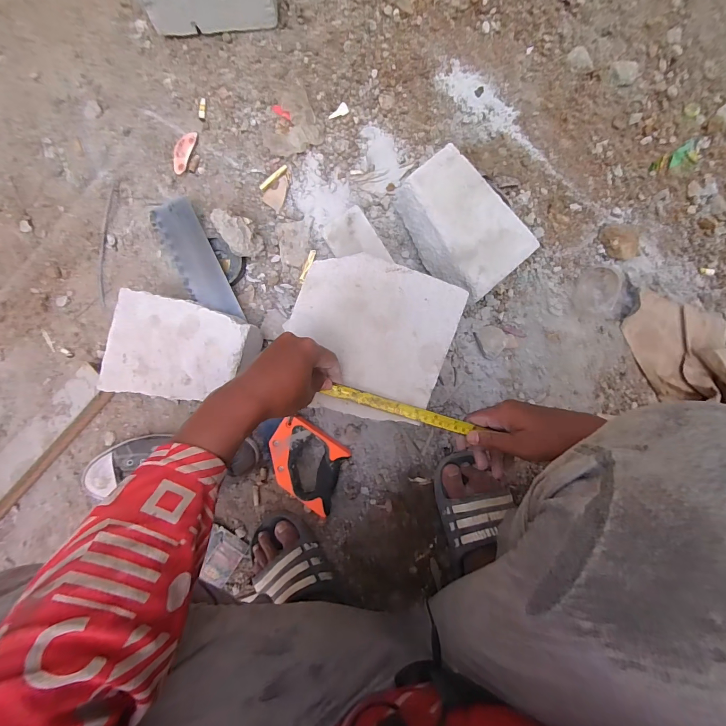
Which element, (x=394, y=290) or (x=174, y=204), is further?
(x=174, y=204)

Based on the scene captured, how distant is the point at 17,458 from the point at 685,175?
1.171 metres

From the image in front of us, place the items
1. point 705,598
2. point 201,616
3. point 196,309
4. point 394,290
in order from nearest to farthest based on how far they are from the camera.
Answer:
point 705,598 < point 201,616 < point 394,290 < point 196,309

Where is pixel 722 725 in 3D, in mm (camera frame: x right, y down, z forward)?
(183, 184, 181)

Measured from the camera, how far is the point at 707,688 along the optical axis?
0.584 ft

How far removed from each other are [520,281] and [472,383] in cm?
18.5

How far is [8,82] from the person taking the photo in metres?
0.613

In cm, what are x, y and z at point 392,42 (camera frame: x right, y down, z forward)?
(4.8, -53.0, 58.7)

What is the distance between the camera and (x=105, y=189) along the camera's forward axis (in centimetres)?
61.2

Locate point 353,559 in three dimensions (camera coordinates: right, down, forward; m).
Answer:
(-0.016, 0.331, 0.599)

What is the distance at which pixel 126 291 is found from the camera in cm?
52.1

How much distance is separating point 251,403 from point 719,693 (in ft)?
1.079

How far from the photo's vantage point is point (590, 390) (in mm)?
582

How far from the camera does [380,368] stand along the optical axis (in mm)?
439

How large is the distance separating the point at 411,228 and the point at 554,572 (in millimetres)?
478

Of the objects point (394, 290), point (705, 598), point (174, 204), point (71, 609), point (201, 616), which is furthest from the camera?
point (174, 204)

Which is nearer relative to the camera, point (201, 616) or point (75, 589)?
point (75, 589)

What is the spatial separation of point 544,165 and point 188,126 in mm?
607

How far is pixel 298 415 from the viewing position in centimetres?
59.6

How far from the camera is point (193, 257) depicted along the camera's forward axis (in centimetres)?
57.9

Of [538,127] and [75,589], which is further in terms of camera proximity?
[538,127]

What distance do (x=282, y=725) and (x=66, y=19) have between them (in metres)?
1.057

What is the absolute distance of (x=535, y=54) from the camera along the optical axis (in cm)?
59.4
